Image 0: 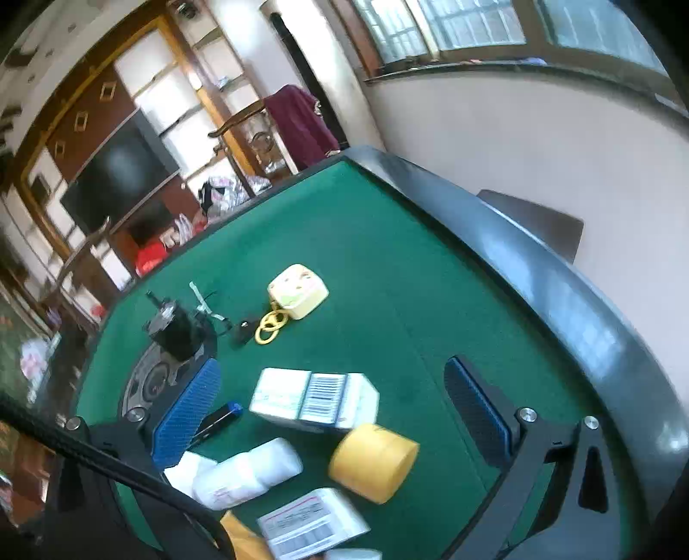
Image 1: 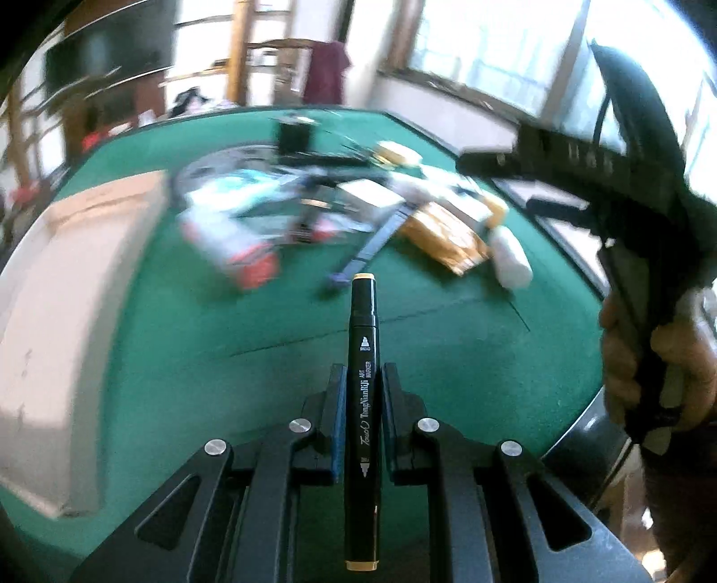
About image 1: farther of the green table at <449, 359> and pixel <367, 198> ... pixel <367, 198>
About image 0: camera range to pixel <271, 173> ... 1118 mm
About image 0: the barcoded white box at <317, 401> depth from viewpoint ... 143 mm
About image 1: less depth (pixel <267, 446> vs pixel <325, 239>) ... pixel <267, 446>
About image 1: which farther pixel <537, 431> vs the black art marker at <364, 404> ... pixel <537, 431>
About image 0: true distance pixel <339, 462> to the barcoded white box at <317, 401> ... 41 mm
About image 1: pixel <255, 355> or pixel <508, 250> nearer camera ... pixel <255, 355>
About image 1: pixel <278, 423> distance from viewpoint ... 137 mm
